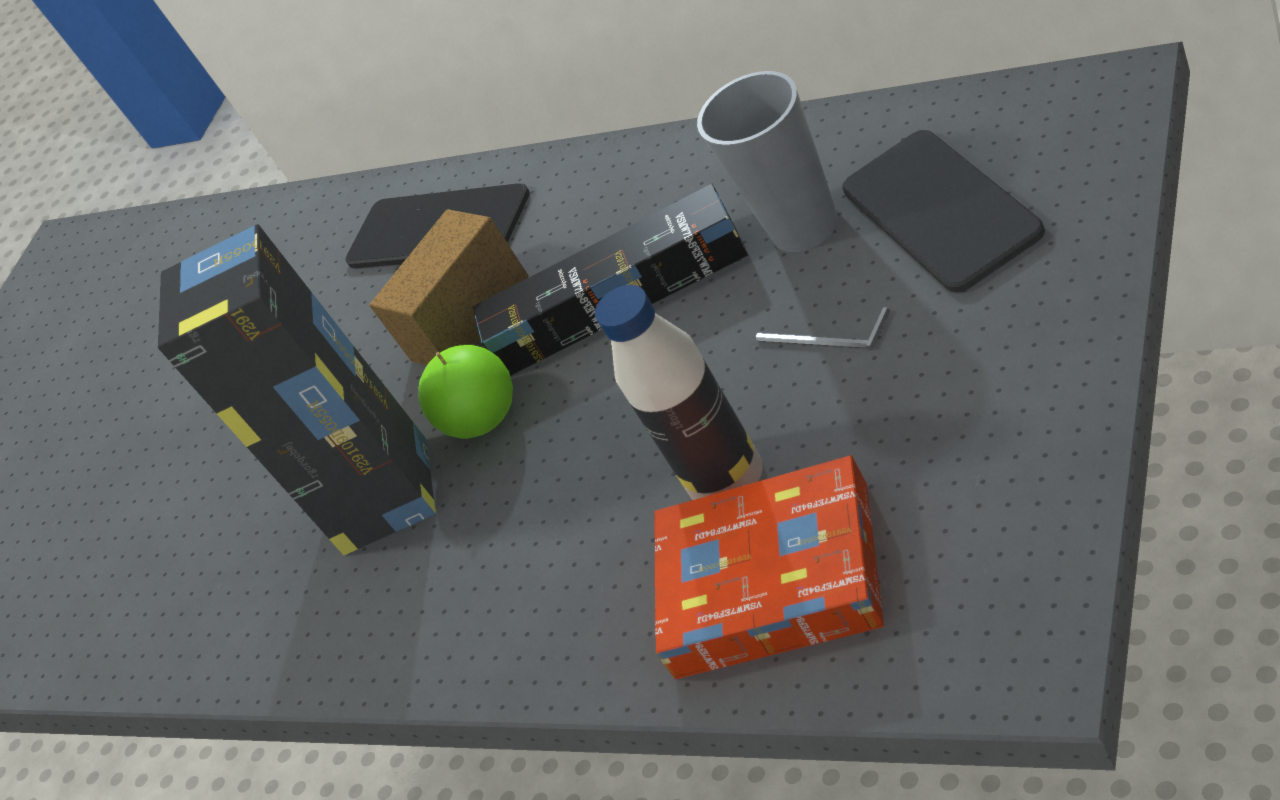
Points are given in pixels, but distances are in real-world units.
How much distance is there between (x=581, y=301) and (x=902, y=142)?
0.238m

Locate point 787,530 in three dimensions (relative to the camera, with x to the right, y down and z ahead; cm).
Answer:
(8.1, 7.1, 95.7)

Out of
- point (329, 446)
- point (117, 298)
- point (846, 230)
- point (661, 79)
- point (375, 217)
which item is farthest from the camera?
point (661, 79)

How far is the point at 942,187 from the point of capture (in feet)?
3.662

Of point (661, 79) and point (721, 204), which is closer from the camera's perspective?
point (721, 204)

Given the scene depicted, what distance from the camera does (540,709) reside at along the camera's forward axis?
984 mm

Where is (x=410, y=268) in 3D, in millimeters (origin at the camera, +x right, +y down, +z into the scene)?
(-159, -91, 1207)

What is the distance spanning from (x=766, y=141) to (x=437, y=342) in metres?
0.276

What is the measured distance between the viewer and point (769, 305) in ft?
3.687

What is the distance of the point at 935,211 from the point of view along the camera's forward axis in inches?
43.48

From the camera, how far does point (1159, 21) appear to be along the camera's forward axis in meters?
1.474

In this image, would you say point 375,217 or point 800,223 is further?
point 375,217

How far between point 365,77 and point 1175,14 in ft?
2.599

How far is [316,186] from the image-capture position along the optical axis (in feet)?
4.749

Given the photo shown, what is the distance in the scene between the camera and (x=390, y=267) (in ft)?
4.354

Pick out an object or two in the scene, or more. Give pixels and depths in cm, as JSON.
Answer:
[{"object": "bottle", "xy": [676, 396], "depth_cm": 96.1}]

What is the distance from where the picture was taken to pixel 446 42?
67.28 inches

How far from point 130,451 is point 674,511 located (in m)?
0.509
